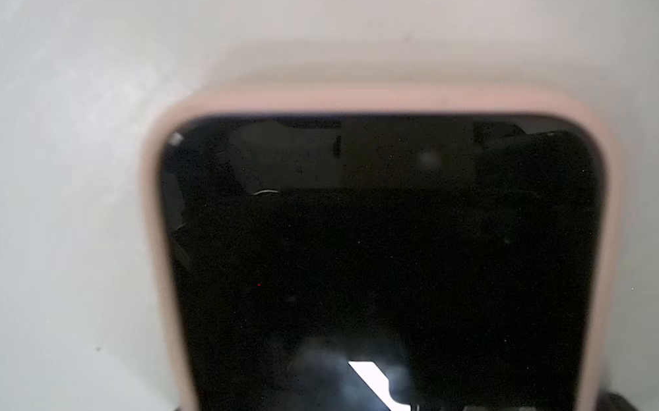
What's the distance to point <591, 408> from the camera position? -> It's roughly 6.9 centimeters from the lens.
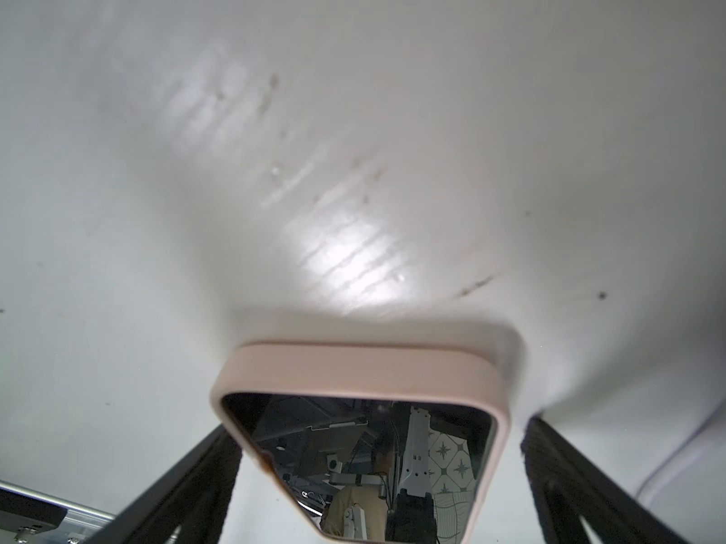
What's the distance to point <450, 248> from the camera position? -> It's roughly 5.5 centimeters from the lens.
